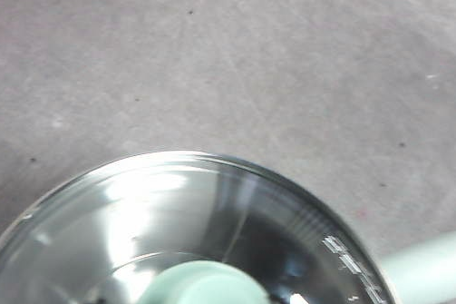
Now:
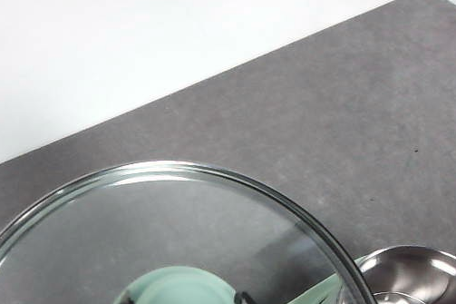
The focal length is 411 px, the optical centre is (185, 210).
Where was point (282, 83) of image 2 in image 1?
out of view
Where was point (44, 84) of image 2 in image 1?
out of view
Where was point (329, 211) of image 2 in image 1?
[74, 136]
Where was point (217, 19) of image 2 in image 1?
out of view
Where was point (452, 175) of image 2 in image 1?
[245, 36]
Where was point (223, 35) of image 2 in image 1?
out of view
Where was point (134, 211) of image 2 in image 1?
out of view
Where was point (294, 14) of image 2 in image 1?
out of view
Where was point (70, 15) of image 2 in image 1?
out of view
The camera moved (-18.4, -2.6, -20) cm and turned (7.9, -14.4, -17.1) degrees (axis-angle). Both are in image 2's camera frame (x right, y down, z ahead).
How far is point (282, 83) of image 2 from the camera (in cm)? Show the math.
Match in image 1: out of view, so can't triangulate
Depth by eye ≈ 68.1 cm
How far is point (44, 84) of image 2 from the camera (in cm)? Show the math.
Match in image 1: out of view, so can't triangulate
Depth by eye ≈ 51.4 cm
